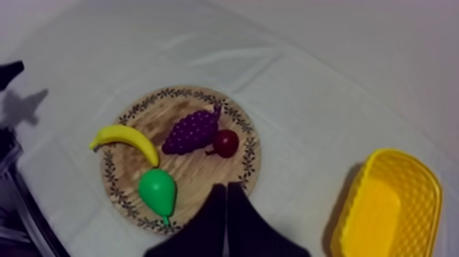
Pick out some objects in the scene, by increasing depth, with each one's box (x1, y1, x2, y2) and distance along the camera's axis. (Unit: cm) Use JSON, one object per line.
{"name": "green toy pear", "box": [139, 169, 176, 226], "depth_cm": 39.3}
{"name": "yellow plastic basket", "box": [331, 149, 442, 257], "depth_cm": 44.0}
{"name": "red toy cherry", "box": [206, 129, 239, 158], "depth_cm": 45.1}
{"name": "purple toy grapes", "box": [162, 105, 221, 155], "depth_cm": 45.3}
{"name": "yellow toy banana", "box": [89, 124, 159, 167], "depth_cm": 45.9}
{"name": "round wooden board", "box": [101, 86, 261, 234], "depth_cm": 46.3}

